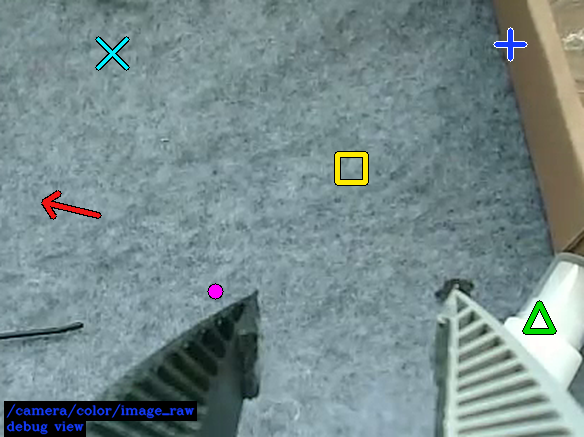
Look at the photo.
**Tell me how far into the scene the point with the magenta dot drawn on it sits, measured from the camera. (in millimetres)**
209

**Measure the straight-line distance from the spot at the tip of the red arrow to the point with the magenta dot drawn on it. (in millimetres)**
73

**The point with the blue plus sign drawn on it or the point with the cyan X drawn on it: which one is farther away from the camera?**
point with the cyan X drawn on it

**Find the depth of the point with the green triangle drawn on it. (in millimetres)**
178

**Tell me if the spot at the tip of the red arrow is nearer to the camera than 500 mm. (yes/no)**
yes

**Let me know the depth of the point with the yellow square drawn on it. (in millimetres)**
215

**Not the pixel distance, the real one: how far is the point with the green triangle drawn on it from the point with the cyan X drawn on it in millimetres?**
175

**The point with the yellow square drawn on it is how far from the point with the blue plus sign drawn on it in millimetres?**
63

